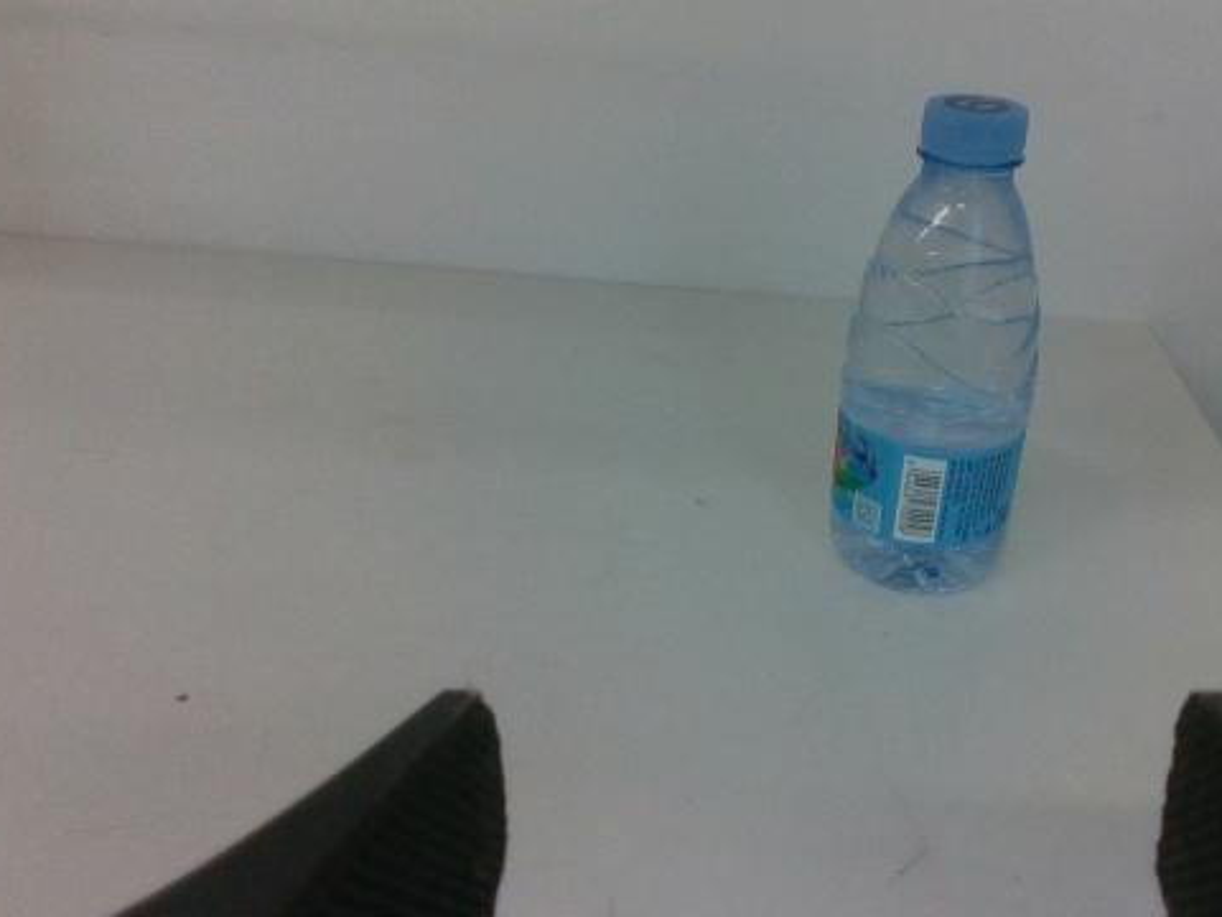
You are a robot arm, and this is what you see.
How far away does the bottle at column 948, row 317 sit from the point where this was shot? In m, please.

0.366

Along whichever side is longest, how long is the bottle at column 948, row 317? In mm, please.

167

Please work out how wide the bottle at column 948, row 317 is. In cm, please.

6.3

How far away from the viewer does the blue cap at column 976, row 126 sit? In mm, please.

348

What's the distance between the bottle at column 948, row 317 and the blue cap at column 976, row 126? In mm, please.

58

